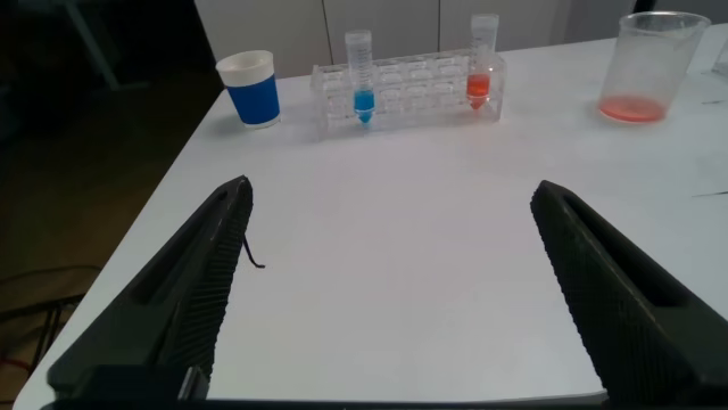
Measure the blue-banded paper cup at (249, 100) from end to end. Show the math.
True size: about 10.7 cm
Opposite edges: (243, 53), (253, 127)
Apparent size = sqrt((253 - 243)^2 + (127 - 53)^2) = 75 px
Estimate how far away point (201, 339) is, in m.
0.080
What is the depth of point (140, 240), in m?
0.380
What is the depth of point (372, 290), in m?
0.299
